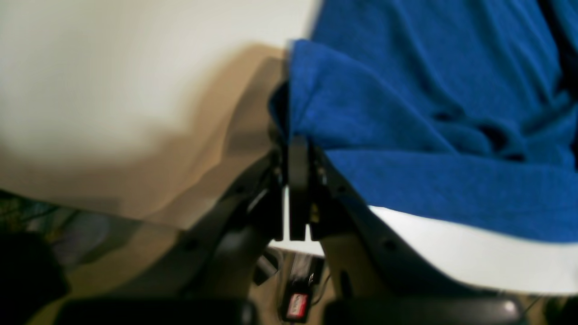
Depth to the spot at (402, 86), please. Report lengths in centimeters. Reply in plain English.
Estimated at 16.7 cm.

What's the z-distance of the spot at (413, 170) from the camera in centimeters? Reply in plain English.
That's 16.2 cm.

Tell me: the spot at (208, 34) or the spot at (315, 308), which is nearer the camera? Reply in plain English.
Going with the spot at (208, 34).

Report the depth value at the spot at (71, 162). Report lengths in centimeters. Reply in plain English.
It's roughly 12.1 cm from the lens.

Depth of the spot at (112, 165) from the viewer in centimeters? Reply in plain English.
12.5 cm from the camera.

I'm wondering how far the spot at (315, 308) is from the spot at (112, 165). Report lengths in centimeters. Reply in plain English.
~100.0 cm

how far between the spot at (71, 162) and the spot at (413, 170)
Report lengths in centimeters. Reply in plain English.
Around 19.5 cm, point to point.

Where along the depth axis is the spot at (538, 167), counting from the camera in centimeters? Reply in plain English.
About 18.9 cm from the camera.

